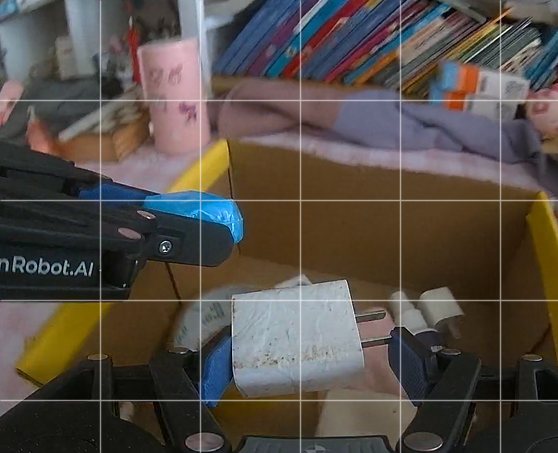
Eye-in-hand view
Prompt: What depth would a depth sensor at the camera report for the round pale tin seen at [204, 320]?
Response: 23.9cm

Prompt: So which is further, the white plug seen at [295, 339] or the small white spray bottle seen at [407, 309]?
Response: the small white spray bottle

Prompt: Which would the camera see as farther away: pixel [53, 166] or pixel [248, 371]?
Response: pixel [53, 166]

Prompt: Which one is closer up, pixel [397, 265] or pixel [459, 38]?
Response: pixel [397, 265]

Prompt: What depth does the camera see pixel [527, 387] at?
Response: 6.2cm

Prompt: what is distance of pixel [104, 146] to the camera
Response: 49.4cm

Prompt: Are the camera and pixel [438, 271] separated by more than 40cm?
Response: no

